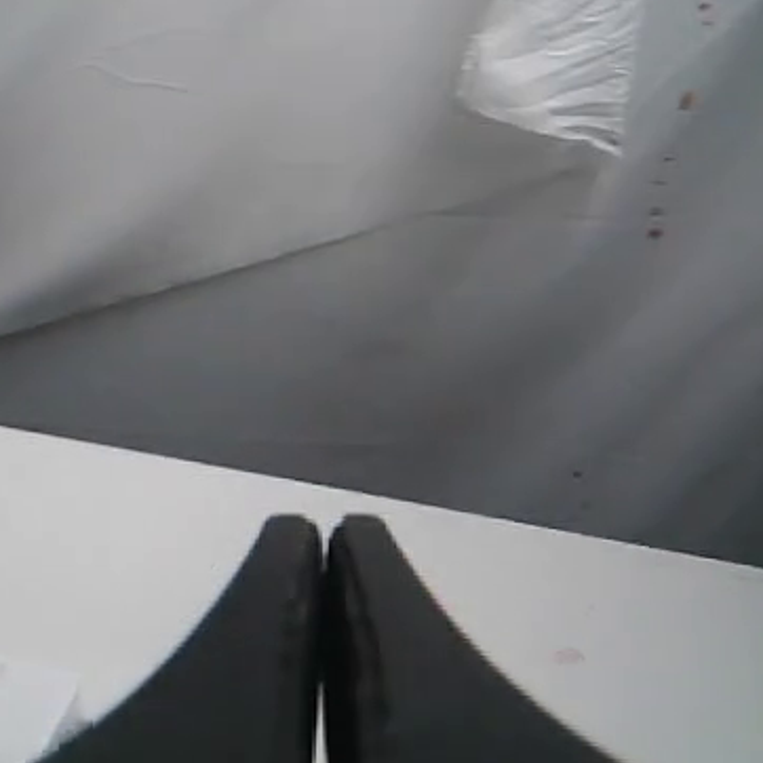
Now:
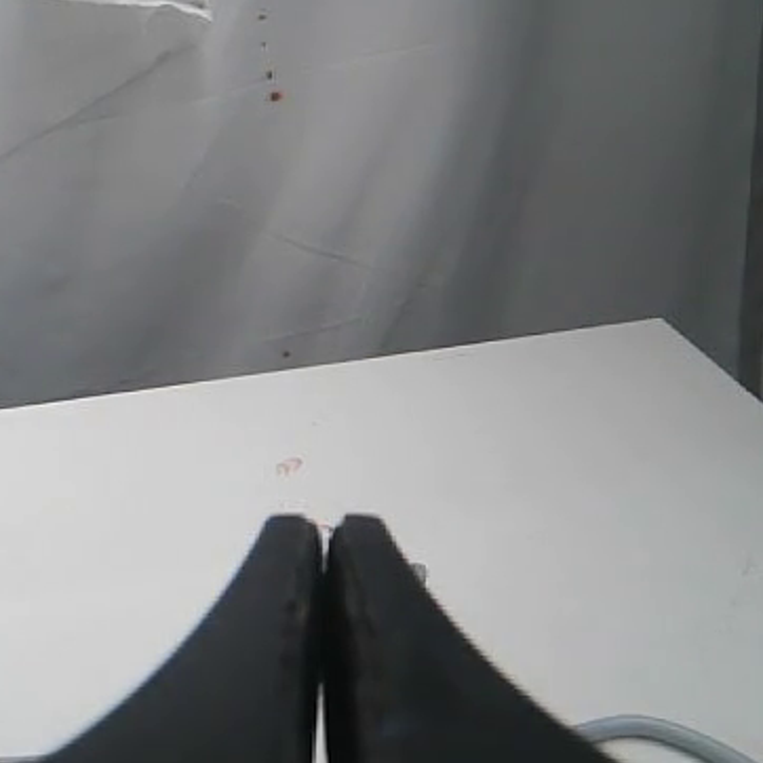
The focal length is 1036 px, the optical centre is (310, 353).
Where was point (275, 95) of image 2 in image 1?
[655, 233]
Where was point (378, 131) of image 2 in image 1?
[753, 296]
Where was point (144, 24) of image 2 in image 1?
[555, 147]
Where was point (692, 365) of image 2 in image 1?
out of view
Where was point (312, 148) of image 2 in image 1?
[678, 294]
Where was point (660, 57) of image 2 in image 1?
out of view
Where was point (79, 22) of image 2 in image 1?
[489, 126]
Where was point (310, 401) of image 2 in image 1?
[609, 584]
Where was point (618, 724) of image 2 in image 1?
out of view
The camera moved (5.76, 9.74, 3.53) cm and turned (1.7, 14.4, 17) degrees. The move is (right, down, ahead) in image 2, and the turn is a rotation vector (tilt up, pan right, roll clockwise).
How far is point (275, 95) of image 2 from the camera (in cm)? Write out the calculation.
Match in image 1: (655, 233)
Lens distortion: small
Corrected for the turn = (655, 233) rotated by (-1.7, -14.4, -17) degrees = (343, 215)
Parallax in y = 215 - 95 = 120 px
Pixels from centre = 215 - 353 = -138 px
Depth = (focal length × move down - pixels from centre × move ahead) / parallax = (1036 × 9.74 - (-138) × 3.53) / 120 = (10090.64 - (-487.14)) / 120 = 10577.78 / 120 = 88.1 cm
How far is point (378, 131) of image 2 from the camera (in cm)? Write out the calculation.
Match in image 1: (753, 296)
Lens distortion: small
Corrected for the turn = (753, 296) rotated by (-1.7, -14.4, -17) degrees = (444, 248)
Parallax in y = 248 - 131 = 117 px
Pixels from centre = 248 - 353 = -105 px
Depth = (focal length × move down - pixels from centre × move ahead) / parallax = (1036 × 9.74 - (-105) × 3.53) / 117 = (10090.64 - (-370.65)) / 117 = 10461.29 / 117 = 89.4 cm
